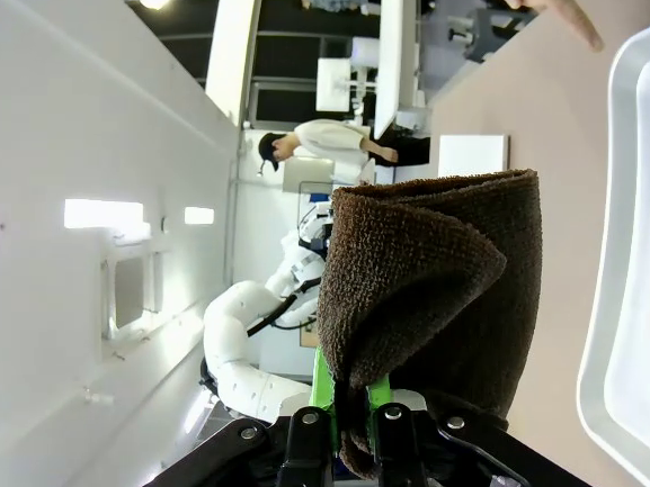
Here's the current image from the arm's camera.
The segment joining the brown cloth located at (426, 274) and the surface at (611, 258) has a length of 0.30 m.
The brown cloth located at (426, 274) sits 0.11 m from the camera.
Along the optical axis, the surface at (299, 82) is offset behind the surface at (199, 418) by 1.06 m.
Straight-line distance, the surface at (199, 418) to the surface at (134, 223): 2.56 m.
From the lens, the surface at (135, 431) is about 2.78 m away.
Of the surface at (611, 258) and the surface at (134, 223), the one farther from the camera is the surface at (134, 223).
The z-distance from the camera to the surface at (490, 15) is 1.81 m.
